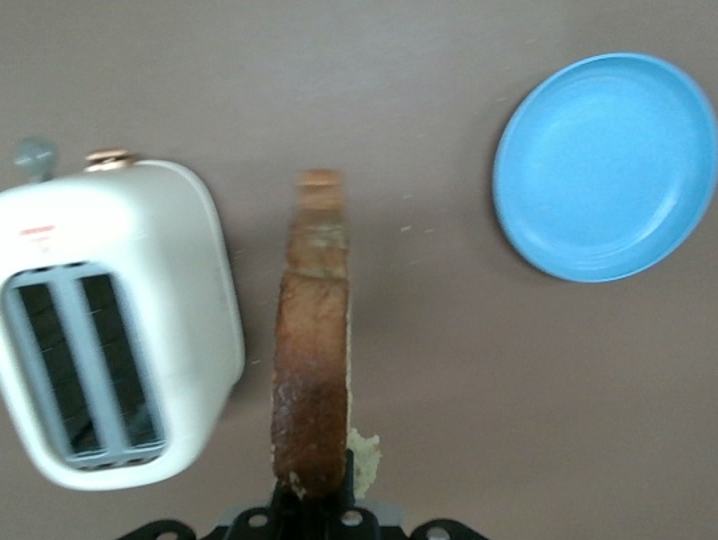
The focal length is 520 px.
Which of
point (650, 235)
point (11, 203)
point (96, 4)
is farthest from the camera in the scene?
point (650, 235)

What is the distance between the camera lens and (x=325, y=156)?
18.43 inches

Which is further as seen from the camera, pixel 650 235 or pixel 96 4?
pixel 650 235

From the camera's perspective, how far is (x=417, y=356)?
0.52m

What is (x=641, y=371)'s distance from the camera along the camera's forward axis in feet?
1.76

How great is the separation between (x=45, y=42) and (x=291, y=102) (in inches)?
8.32

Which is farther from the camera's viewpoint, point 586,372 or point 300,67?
point 586,372

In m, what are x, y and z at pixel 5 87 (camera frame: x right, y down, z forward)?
(-0.305, -0.158, 0.440)

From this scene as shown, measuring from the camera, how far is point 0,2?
0.42 meters

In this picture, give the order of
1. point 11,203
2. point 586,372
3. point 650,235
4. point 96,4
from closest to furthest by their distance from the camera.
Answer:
point 11,203 → point 96,4 → point 650,235 → point 586,372

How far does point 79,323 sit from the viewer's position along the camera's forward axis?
334mm

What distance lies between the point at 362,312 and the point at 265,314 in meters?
0.10

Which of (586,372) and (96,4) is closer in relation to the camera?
(96,4)

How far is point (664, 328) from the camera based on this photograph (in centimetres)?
52.6

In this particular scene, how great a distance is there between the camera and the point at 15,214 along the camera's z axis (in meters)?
0.31

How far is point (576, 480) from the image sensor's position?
22.33 inches

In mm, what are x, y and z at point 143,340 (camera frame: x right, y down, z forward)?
(-141, 46, 333)

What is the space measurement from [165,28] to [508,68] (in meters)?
0.30

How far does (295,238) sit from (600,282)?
41.3 cm

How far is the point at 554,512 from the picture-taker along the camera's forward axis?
1.892 ft

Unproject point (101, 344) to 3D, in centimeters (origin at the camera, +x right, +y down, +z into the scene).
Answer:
(-17.5, 5.1, 34.4)

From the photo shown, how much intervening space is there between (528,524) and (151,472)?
0.43 meters

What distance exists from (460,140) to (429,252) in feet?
0.35
